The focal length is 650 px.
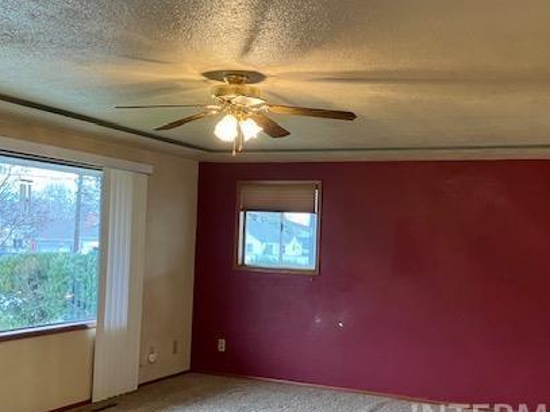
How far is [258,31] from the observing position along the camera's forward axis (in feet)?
7.87

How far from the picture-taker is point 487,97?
11.0 feet

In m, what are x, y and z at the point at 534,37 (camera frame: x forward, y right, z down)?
(2.34, 0.93, -0.61)

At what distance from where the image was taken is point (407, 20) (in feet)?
7.26

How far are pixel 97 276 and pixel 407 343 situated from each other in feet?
8.93

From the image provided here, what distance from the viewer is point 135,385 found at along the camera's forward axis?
564cm

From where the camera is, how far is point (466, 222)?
550 centimetres

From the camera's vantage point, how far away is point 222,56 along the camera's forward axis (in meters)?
2.73

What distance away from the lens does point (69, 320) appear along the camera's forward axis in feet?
17.0

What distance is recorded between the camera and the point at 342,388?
590 centimetres

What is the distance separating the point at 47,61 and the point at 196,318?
403cm

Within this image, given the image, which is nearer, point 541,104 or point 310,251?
point 541,104

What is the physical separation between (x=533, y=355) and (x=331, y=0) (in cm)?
416

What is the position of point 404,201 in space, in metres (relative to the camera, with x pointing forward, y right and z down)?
(5.75, 1.16, -0.03)

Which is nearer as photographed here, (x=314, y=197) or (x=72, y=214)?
(x=72, y=214)

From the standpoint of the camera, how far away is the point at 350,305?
592cm

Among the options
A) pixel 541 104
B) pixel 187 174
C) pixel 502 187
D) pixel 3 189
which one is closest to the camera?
pixel 541 104

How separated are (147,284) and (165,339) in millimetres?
620

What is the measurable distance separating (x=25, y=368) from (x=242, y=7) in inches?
138

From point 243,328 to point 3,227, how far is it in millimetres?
2619

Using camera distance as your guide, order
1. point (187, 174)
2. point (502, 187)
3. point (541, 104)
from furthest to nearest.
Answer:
point (187, 174)
point (502, 187)
point (541, 104)

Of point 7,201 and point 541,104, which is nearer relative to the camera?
point 541,104

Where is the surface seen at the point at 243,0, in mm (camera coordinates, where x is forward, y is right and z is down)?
(2101, -98, -654)
